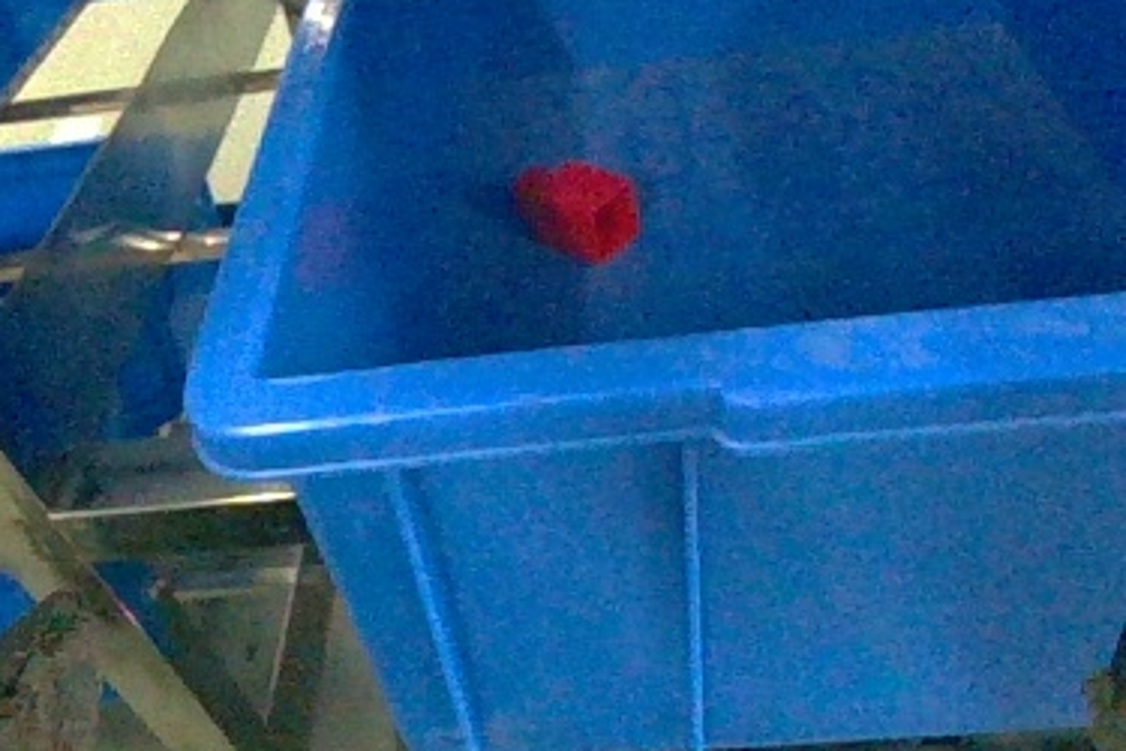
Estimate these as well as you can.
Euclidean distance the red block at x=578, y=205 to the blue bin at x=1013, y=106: 0.252 metres
